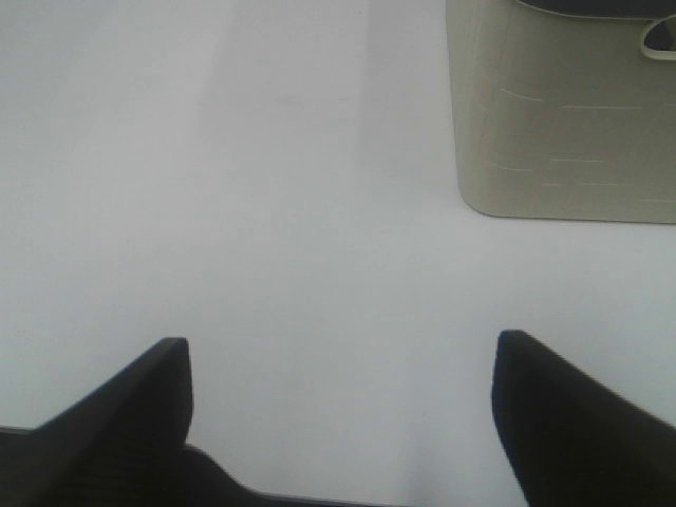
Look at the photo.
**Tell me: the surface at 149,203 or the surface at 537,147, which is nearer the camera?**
The surface at 537,147 sits closer.

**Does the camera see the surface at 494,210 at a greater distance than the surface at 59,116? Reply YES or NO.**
NO

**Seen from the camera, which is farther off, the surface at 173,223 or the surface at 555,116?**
The surface at 173,223, by depth.

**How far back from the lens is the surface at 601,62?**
Estimated at 11.1 inches.

